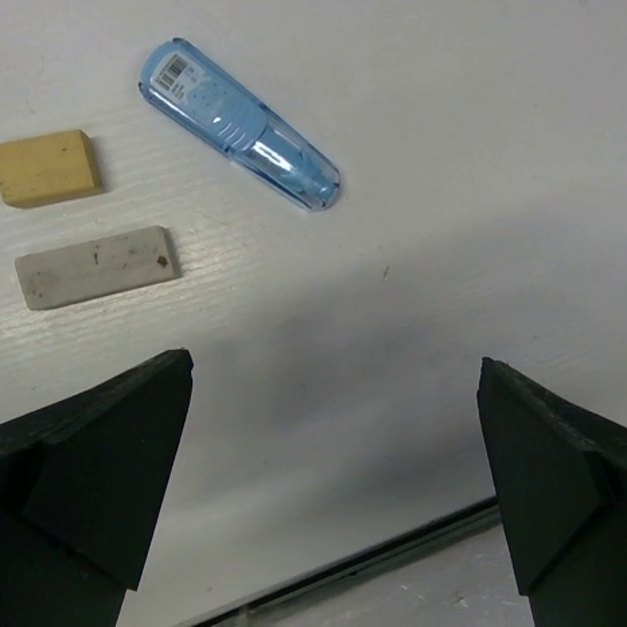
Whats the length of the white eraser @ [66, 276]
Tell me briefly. Approximately 55 millimetres.
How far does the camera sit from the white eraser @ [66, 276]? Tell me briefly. That's 193 millimetres.
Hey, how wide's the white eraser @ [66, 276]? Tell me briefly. I'd say 20 millimetres.
